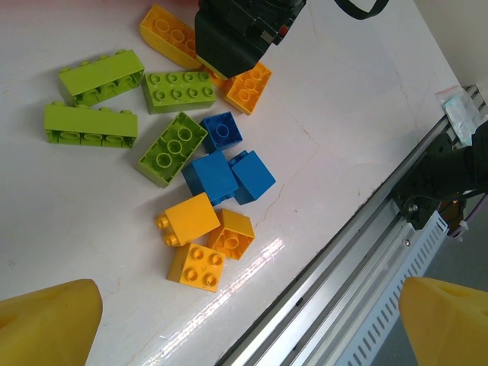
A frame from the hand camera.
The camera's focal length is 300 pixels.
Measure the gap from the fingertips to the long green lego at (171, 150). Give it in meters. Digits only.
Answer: 0.197
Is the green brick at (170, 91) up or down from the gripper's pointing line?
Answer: up
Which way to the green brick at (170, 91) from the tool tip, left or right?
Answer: left
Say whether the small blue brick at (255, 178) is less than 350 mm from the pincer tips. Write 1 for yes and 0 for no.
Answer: 1
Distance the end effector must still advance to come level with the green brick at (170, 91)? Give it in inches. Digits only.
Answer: 8.3
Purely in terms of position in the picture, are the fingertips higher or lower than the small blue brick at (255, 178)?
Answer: lower
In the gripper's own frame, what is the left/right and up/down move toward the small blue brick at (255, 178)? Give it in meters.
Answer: right 0.007, down 0.046
